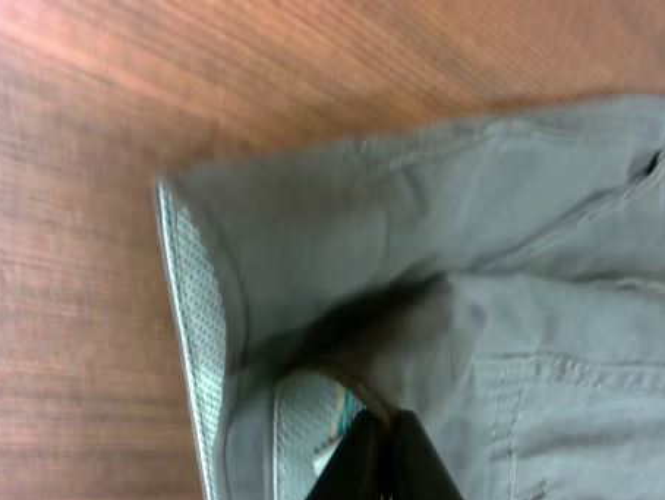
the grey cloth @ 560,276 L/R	right
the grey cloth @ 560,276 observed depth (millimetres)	185
